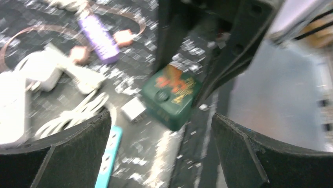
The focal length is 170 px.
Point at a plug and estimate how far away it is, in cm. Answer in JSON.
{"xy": [44, 72], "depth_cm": 37.5}
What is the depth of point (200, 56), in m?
0.603
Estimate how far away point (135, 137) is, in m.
0.422
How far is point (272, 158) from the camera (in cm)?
6.7
